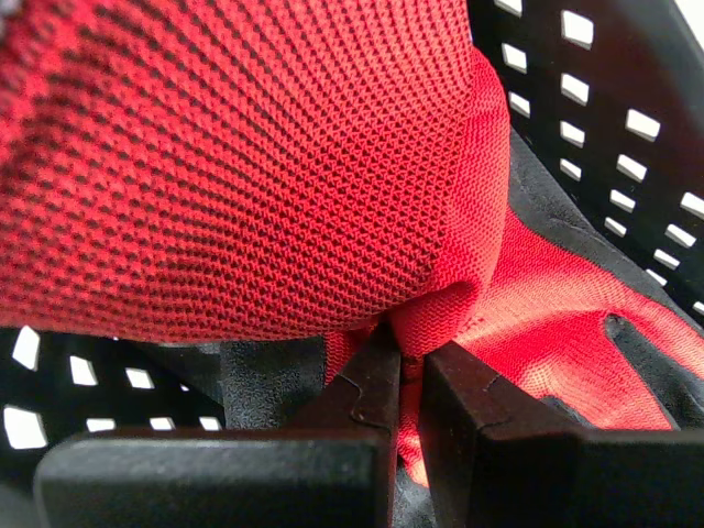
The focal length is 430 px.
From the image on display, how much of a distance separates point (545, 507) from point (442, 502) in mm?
37

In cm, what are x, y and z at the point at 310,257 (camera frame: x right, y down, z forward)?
(-0.8, -0.1, 8.7)

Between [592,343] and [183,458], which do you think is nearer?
[183,458]

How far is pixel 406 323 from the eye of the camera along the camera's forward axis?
0.090 m

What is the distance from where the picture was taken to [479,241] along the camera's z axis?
9.1 centimetres

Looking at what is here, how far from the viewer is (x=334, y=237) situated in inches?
3.44

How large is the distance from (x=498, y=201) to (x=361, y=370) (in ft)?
0.155

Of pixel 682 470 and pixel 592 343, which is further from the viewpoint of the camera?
pixel 592 343

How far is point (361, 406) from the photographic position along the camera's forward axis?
62mm

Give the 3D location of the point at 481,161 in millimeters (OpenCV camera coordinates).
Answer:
(28, -22, 93)

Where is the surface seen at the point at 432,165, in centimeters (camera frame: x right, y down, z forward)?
(1.7, -2.1, 9.2)

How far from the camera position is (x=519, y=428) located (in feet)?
0.183

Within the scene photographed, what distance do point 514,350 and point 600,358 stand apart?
0.097 feet

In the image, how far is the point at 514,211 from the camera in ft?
0.461

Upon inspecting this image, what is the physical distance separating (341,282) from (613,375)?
101 millimetres

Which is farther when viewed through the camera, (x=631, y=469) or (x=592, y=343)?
(x=592, y=343)

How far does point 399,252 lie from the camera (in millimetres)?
89

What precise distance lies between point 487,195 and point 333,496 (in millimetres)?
73

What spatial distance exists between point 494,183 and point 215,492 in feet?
0.263

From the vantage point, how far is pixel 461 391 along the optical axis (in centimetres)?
6.6

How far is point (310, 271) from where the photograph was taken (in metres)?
0.088
